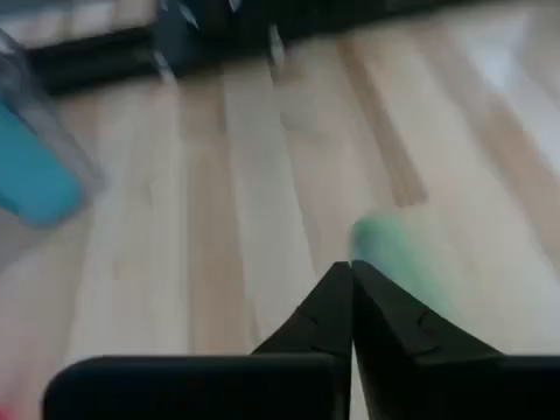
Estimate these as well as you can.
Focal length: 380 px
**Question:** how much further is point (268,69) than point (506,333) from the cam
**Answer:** 6.7 inches

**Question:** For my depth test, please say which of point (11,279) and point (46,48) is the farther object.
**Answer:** Point (46,48)

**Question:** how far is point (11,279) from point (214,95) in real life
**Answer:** 8.1 inches

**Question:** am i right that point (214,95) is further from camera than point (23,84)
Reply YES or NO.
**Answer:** YES

